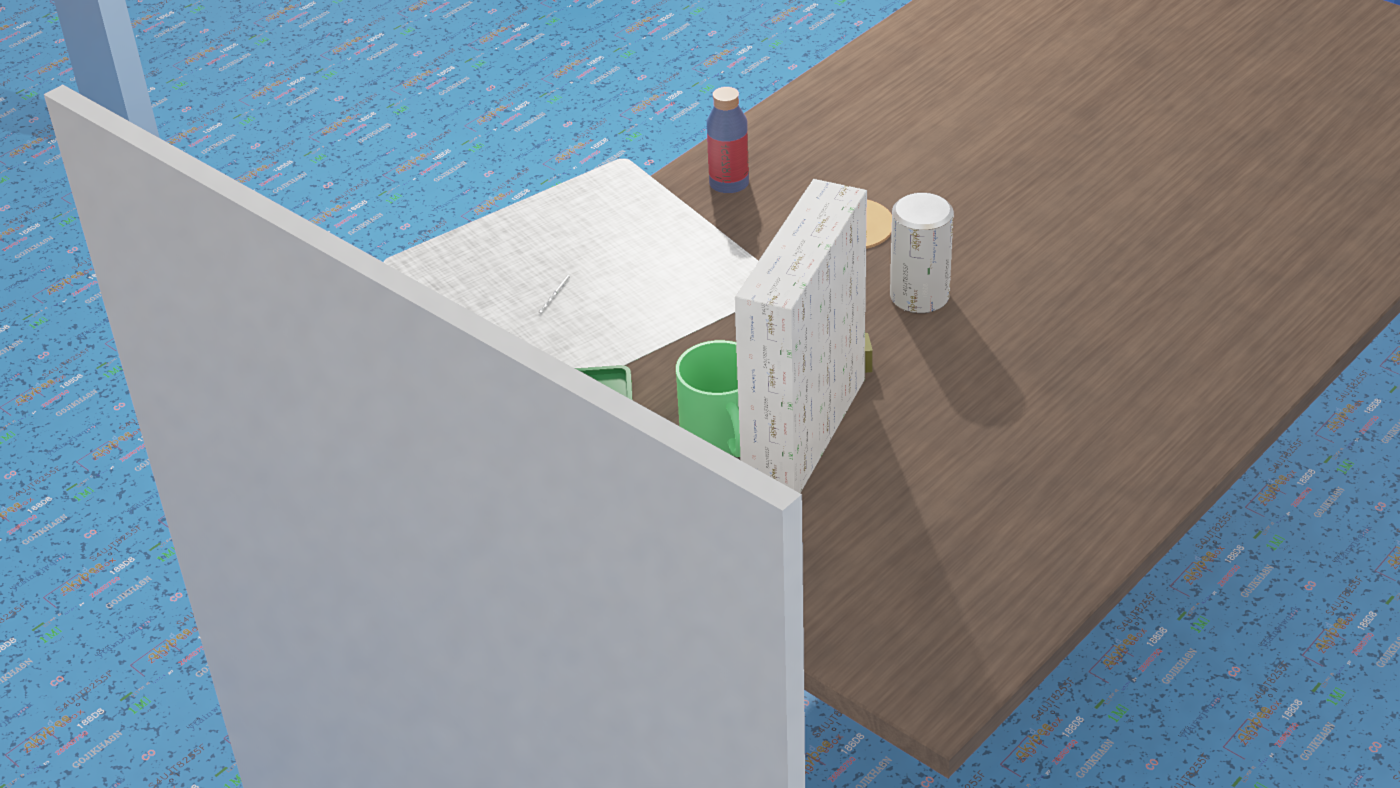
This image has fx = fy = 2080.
Operator: Does the bottle near x=727, y=143 or the mug near x=704, y=407 sit farther from the camera?
Robot: The bottle.
Operator: How far should the jaws open to grab the can near x=921, y=253?
Robot: Approx. 0.06 m.
Operator: How far does the can near x=921, y=253 extend at its longest?
Robot: Approx. 0.13 m.
Operator: Estimate how far from the lens the box near x=802, y=333 is.
Robot: Approx. 1.97 m.
Operator: Taking depth into account, what's the distance between the bottle near x=727, y=143 and the mug near x=704, y=407?
Robot: Approx. 0.47 m.
Operator: From the box near x=802, y=333, how far is the can near x=921, y=253?
Robot: Approx. 0.32 m.
